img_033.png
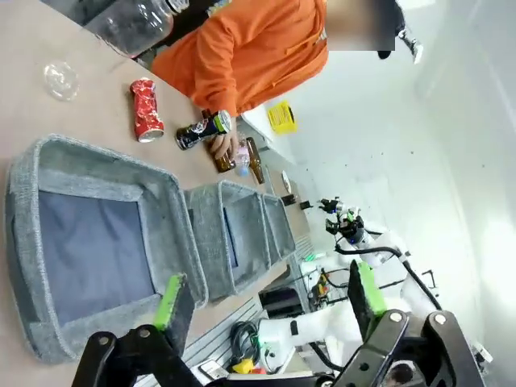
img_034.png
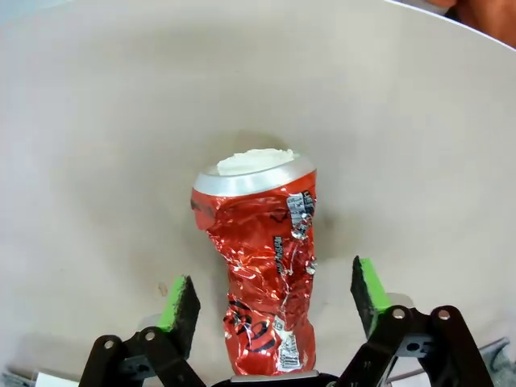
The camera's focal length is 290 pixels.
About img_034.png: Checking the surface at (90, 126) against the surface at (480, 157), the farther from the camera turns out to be the surface at (480, 157).
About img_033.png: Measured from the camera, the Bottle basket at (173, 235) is 47.1 cm away.
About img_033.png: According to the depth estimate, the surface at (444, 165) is 289.5 cm from the camera.
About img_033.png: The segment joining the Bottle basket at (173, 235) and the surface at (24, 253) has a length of 27.4 cm.
